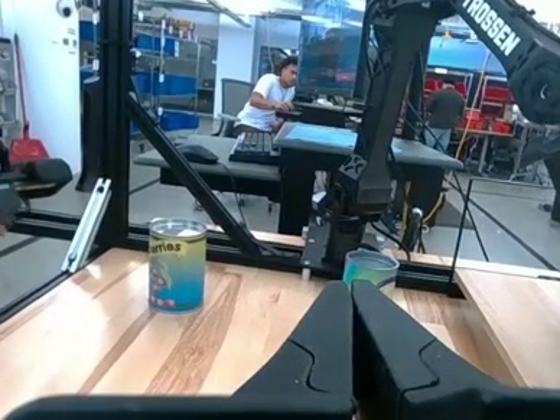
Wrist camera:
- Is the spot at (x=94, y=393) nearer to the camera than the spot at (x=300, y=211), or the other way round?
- the spot at (x=94, y=393)
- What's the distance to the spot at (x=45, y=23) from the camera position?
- 376.2 centimetres
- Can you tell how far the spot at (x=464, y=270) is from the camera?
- 67.6 centimetres
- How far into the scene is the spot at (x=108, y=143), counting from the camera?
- 73.5 centimetres
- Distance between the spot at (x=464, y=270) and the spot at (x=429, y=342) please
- 65.8 centimetres
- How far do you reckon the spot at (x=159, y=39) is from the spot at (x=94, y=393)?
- 463.1 centimetres
